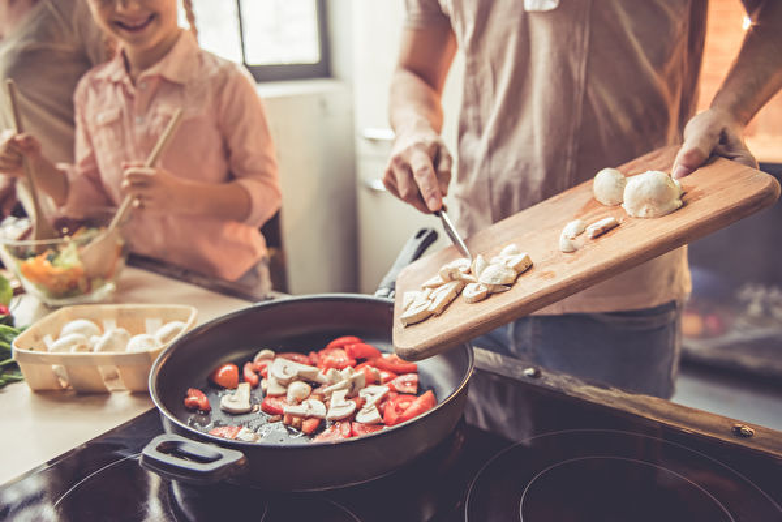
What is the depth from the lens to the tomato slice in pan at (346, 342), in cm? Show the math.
Edges: (325, 348), (357, 337)
Actual size across the line of sight ~ 5.2 cm
Size in pixels = sqrt((357 - 325)**2 + (348 - 337)**2) = 34 px
Focal length ~ 570 px
Distance = focal length * actual size / size in pixels = 570 * 5.2 / 34 = 87.2 cm
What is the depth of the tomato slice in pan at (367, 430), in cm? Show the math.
Edges: (351, 426), (383, 429)
Actual size across the line of sight ~ 3.8 cm
Size in pixels = sqrt((383 - 351)**2 + (429 - 426)**2) = 32 px
Distance = focal length * actual size / size in pixels = 570 * 3.8 / 32 = 67.7 cm
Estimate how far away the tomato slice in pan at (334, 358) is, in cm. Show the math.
Edges: (318, 362), (356, 362)
Actual size across the line of sight ~ 5.6 cm
Size in pixels = 356 - 318 = 38 px
Distance = focal length * actual size / size in pixels = 570 * 5.6 / 38 = 84.0 cm
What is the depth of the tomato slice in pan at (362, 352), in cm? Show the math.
Edges: (345, 350), (380, 351)
Actual size across the line of sight ~ 5.1 cm
Size in pixels = sqrt((380 - 345)**2 + (351 - 350)**2) = 35 px
Distance = focal length * actual size / size in pixels = 570 * 5.1 / 35 = 83.1 cm
